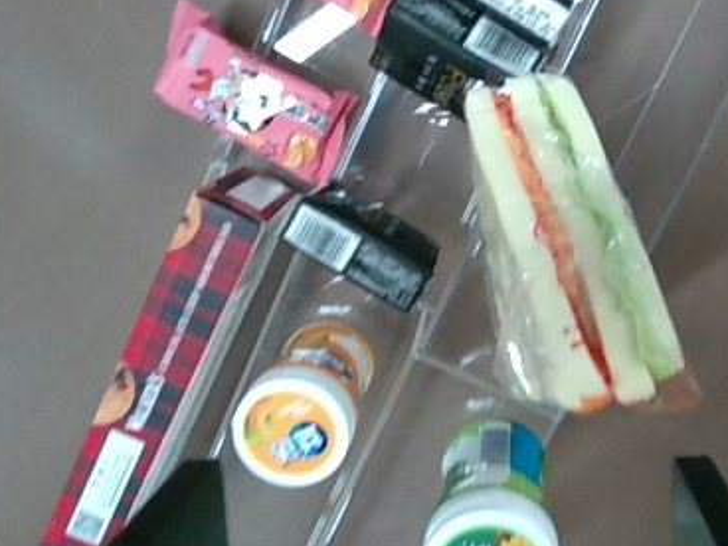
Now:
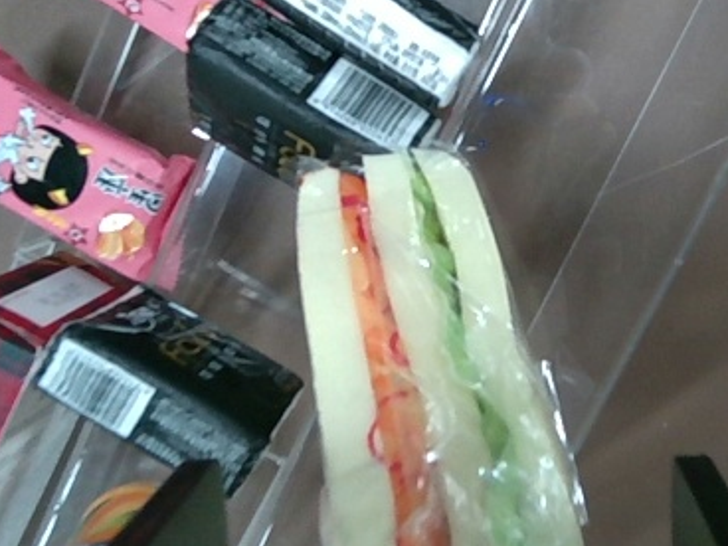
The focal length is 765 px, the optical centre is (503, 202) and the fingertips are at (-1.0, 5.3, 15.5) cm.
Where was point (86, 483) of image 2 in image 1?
[280, 325]
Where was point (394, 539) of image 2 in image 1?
[556, 277]
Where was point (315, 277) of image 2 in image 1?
[485, 149]
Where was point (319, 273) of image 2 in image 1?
[487, 146]
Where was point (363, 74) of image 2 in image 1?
[496, 26]
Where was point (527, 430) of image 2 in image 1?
[623, 227]
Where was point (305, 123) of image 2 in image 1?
[462, 60]
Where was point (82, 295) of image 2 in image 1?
[271, 193]
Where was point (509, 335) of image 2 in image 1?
[608, 177]
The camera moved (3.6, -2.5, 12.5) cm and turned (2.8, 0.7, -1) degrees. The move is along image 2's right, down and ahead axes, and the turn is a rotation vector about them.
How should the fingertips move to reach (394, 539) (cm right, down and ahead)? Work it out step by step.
Match in image 1: (556, 277)
Lens distortion: small
With the camera's turn undone = (556, 277) rotated by (-2.8, -0.7, 1) degrees = (545, 316)
Disparity in y = 316 - 539 = -223 px
Pixels from centre = 316 - 202 = 114 px
Depth = (focal length * move down - pixels from centre * move ahead) / disparity = (765 * (-2.5) - 114 * 12.5) / (-223) = (-1912.5 - 1425) / (-223) = -3337.5 / (-223) = 15.0 cm
Right of the camera = (x - centre x) * depth / focal length = (394 - 503) * 15.0 / 765 = -2.1 cm
Down from the camera = (y - centre y) * depth / focal length = (539 - 202) * 15.0 / 765 = 6.6 cm
Offset = (right, down, depth) - fingertips = (-2.1, 6.6, 15.0) - (-1.0, 5.3, 15.5) = (-1.1, 1.3, -0.5) cm
Would closing now pinch that exact spot? maybe
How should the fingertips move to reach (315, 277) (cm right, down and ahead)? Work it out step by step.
Match in image 1: (485, 149)
Lens distortion: small
With the camera's turn undone = (485, 149) rotated by (-2.8, -0.7, 1) degrees = (476, 186)
Disparity in x = 476 - 315 = 161 px
Pixels from centre = 476 - 503 = -27 px
Depth = (focal length * move right - pixels from centre * move ahead) / disparity = (765 * 3.6 - (-27) * 12.5) / 161 = (2754 - (-337.5)) / 161 = 3091.5 / 161 = 19.2 cm
Right of the camera = (x - centre x) * depth / focal length = (315 - 503) * 19.2 / 765 = -4.7 cm
Down from the camera = (y - centre y) * depth / focal length = (277 - 202) * 19.2 / 765 = 1.9 cm
Offset = (right, down, depth) - fingertips = (-4.7, 1.9, 19.2) - (-1.0, 5.3, 15.5) = (-3.7, -3.4, 3.7) cm
Would closing now pinch that exact spot? no
